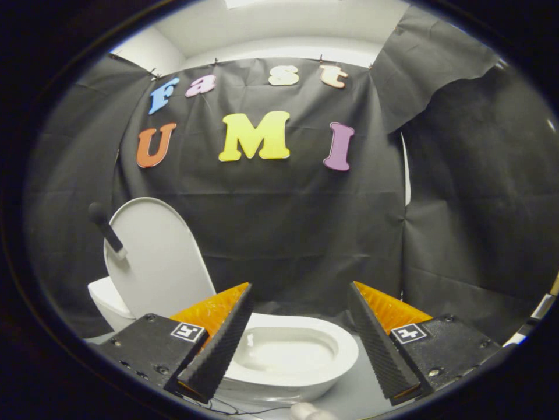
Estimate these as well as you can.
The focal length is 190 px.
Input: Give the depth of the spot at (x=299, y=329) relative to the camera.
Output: 46.7cm.
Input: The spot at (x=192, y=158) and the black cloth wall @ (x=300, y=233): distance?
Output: 81.4cm.
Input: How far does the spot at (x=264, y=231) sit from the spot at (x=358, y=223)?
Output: 55.1cm.
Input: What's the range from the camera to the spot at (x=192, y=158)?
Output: 98.7cm.
